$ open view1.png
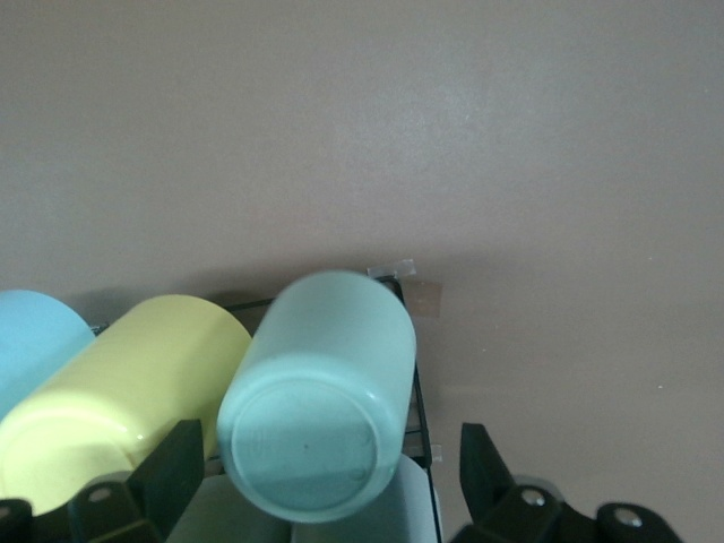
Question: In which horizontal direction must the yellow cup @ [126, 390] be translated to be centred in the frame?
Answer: right

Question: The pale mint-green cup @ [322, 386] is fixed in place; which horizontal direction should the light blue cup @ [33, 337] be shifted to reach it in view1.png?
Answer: right

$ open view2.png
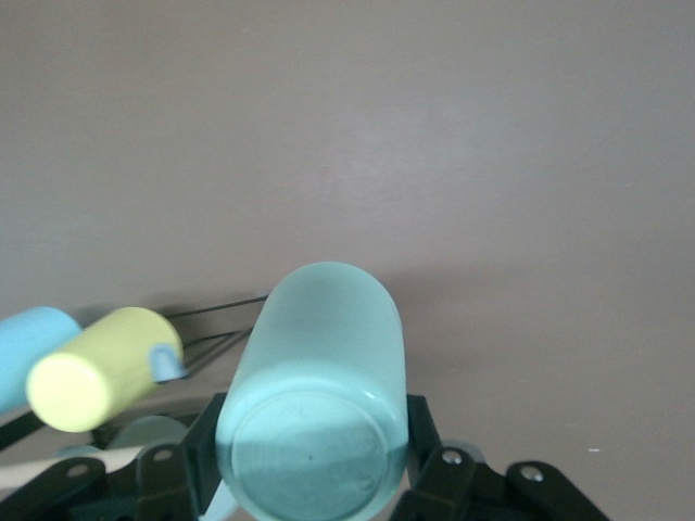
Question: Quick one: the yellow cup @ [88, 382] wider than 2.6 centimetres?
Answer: yes

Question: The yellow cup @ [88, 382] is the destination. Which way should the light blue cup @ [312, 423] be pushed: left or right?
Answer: left

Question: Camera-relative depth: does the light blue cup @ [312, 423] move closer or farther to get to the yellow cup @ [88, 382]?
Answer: farther

